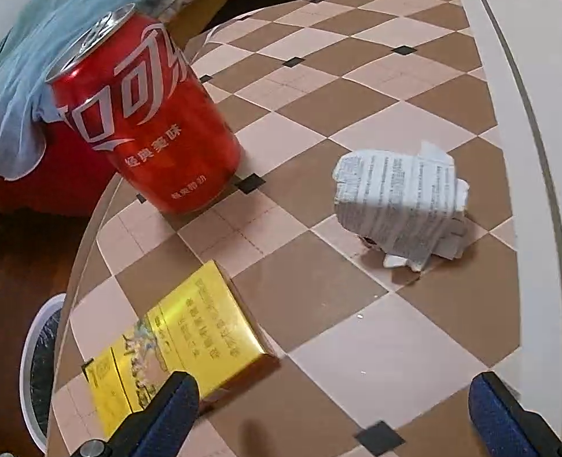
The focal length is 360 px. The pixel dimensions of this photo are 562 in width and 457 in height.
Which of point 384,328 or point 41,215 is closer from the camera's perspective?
point 384,328

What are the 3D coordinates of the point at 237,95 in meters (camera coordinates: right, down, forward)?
(-0.035, -0.101, 0.255)

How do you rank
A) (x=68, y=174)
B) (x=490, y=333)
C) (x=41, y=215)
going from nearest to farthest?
(x=490, y=333) < (x=68, y=174) < (x=41, y=215)

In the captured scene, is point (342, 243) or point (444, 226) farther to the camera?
point (342, 243)

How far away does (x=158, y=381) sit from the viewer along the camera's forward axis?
0.14 meters

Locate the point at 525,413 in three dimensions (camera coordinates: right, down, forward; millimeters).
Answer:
(65, 48, 69)

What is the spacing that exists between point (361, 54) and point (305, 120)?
0.08 meters

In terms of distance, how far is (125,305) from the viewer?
19.2 centimetres

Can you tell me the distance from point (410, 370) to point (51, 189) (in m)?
0.93

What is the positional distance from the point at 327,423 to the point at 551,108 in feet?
0.68

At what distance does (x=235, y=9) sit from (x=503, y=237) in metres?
1.80

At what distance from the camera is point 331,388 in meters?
0.13

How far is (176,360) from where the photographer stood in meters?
0.15

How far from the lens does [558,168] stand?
0.14m

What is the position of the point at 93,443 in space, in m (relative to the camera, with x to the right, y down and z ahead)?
(-0.050, 0.051, 0.069)

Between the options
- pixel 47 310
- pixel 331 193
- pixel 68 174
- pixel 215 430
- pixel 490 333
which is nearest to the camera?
pixel 490 333

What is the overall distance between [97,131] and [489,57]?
0.24m

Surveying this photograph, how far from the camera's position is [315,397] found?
129 mm

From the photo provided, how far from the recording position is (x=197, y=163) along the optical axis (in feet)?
0.58

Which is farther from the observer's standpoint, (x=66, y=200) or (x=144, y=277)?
(x=66, y=200)

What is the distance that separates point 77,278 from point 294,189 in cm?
17.1

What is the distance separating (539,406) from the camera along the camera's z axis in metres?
0.09

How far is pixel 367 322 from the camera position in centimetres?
13.7
